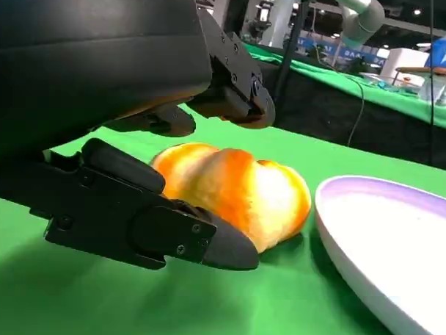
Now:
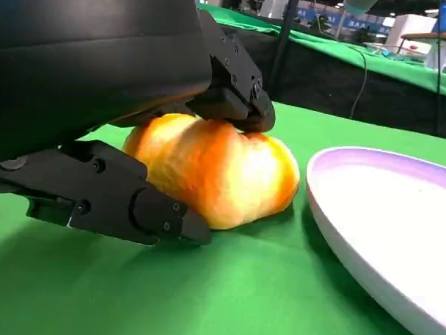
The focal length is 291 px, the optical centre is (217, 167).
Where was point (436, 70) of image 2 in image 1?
[429, 103]
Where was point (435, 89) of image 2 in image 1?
[429, 121]
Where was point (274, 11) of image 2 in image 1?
[275, 40]
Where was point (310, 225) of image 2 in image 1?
[319, 251]
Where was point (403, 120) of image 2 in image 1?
[399, 149]
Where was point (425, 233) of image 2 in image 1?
[428, 263]
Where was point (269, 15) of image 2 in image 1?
[270, 44]
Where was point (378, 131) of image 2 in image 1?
[377, 160]
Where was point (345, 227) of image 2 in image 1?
[352, 254]
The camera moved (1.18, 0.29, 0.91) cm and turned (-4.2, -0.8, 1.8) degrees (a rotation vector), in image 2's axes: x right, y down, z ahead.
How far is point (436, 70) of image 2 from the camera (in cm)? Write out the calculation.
Same point in image 1: (429, 103)
Lens distortion: small
With the camera's turn undone = (429, 103) rotated by (4.2, 0.8, -1.8) degrees = (437, 72)
Shift in y = 72 - 70 = 2 px, too small to triangulate
Depth ≈ 71.5 cm
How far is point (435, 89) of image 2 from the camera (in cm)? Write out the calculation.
Same point in image 1: (429, 121)
Lens distortion: small
With the camera's turn undone = (429, 121) rotated by (4.2, 0.8, -1.8) degrees = (437, 91)
Shift in x = 437 - 435 = 2 px, too small to triangulate
Depth ≈ 71.7 cm
